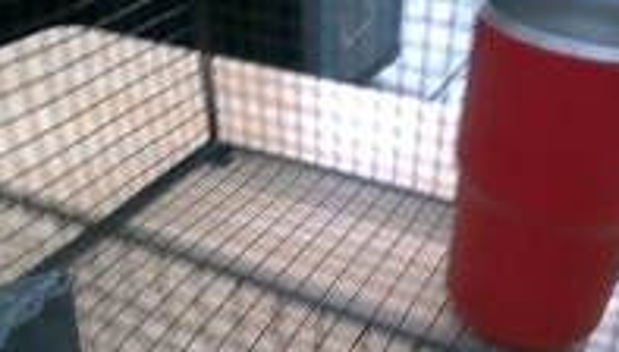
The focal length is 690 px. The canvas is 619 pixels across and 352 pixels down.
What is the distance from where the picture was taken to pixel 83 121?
50.3 cm

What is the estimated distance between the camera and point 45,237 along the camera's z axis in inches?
14.69

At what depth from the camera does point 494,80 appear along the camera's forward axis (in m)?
0.232

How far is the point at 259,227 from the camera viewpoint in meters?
0.377

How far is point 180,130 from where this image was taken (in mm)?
479

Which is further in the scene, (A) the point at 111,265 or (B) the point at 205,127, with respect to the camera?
(B) the point at 205,127

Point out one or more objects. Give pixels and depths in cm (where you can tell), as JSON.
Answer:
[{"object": "black wire basket", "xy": [164, 237]}, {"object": "red metal cup", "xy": [570, 158], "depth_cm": 22.3}]

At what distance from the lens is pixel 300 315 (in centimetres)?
31.6

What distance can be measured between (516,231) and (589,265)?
0.032 metres

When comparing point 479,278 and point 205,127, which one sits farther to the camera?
point 205,127

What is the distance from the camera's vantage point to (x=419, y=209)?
38.9cm

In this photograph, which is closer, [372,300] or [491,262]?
[491,262]

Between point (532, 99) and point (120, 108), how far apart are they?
360 mm

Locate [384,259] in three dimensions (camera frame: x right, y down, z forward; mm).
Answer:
(39, 43, 350)

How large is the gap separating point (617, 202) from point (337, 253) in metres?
0.159

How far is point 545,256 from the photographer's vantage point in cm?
24.8

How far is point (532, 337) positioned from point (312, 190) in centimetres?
17.4

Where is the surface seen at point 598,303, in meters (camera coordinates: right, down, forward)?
(0.119, 0.052, 0.268)
